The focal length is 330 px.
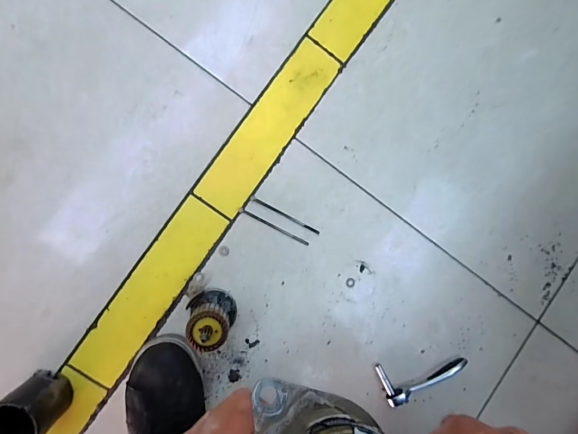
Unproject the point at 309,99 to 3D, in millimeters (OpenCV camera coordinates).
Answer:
(32, -185, 525)

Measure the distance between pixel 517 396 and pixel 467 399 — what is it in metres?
0.096

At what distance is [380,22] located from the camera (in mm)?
539

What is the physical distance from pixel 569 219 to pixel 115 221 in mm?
767

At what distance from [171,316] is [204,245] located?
4.55 inches

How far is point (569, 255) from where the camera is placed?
593 millimetres

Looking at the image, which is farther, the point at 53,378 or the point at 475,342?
the point at 475,342

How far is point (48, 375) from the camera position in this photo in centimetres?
46.8

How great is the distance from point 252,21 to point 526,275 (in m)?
0.622

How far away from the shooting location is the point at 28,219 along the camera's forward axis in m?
0.475

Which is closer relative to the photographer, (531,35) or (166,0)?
(166,0)

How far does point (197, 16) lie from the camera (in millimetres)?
503

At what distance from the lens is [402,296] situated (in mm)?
546

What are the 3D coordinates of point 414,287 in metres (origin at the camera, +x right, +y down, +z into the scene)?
(0.207, 0.115, 0.549)

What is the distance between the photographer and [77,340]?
18.92 inches

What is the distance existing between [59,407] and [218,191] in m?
0.365

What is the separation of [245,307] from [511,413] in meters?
0.485

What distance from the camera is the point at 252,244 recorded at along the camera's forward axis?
0.515 meters

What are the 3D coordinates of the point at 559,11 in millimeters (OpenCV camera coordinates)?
(467, -355, 578)

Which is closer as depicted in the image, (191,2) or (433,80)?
(191,2)

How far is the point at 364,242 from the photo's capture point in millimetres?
542
